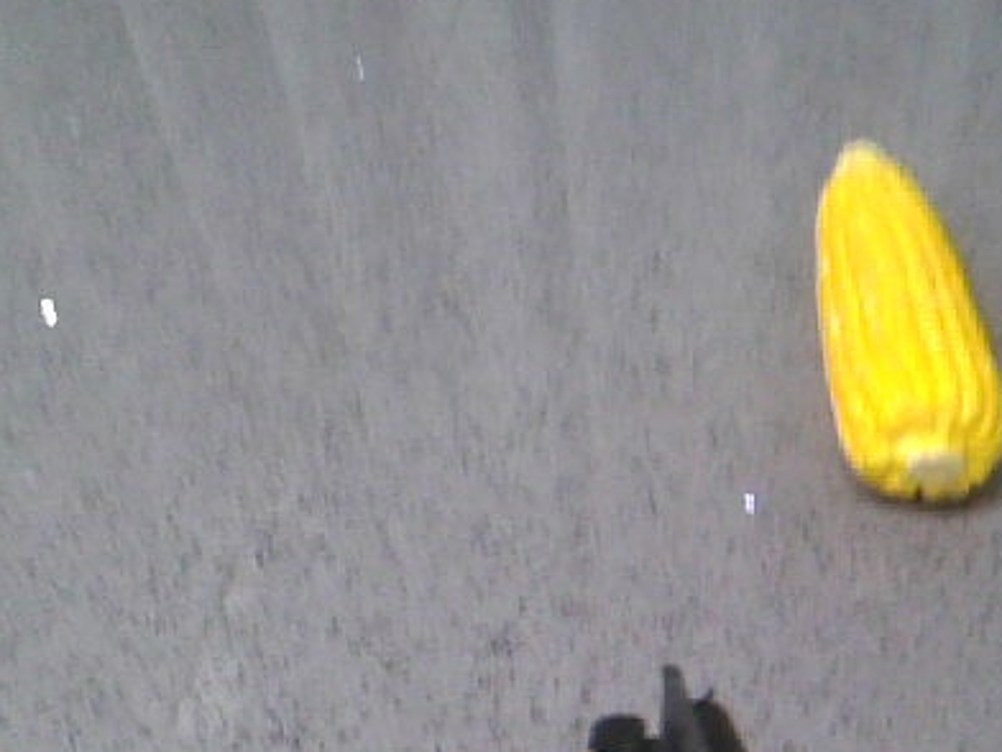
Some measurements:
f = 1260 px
width across the bright yellow tapered corn cob (m) ... 0.051
distance camera to the bright yellow tapered corn cob (m) ... 0.388
